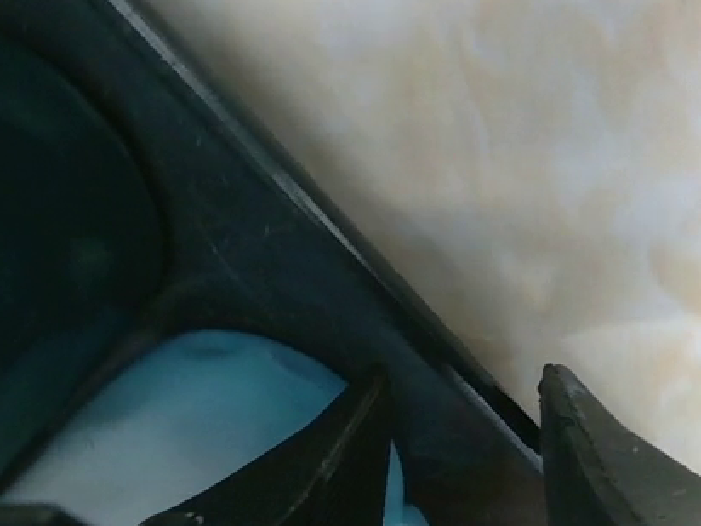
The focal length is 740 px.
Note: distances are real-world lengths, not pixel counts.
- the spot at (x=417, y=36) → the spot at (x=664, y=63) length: 43 mm
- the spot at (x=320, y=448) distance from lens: 99 mm
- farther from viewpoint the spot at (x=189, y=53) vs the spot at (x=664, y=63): the spot at (x=189, y=53)
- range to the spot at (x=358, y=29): 133 mm
